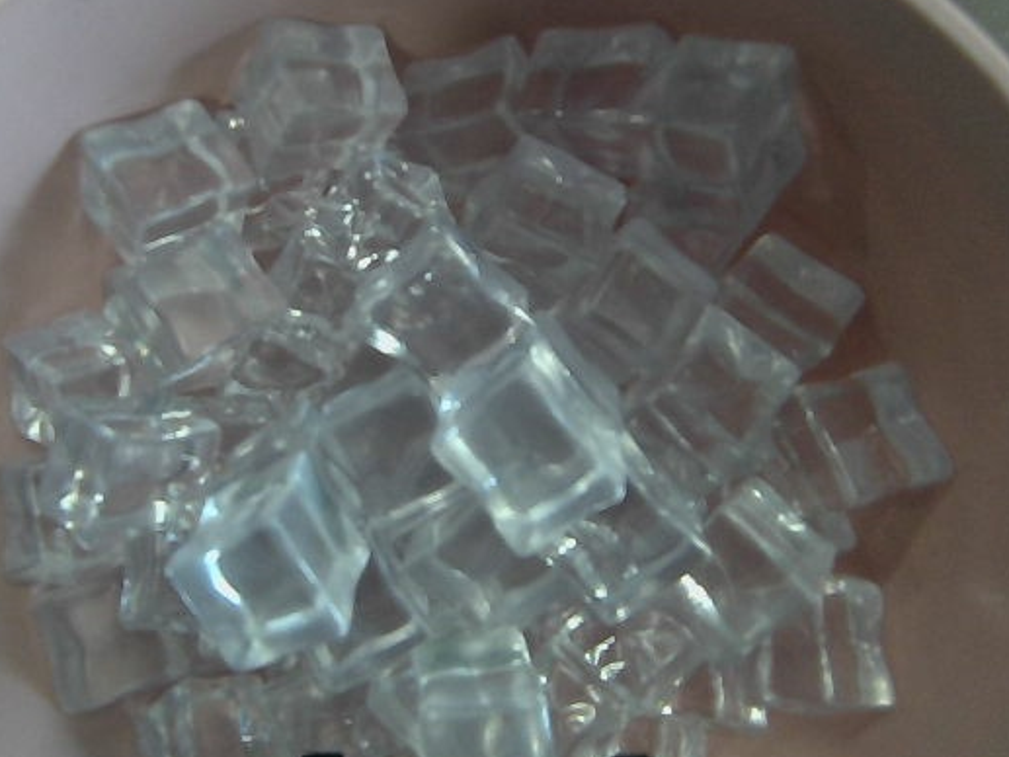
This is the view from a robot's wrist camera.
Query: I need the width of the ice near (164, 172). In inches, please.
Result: 1.2 in
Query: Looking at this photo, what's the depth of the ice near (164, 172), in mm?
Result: 163 mm
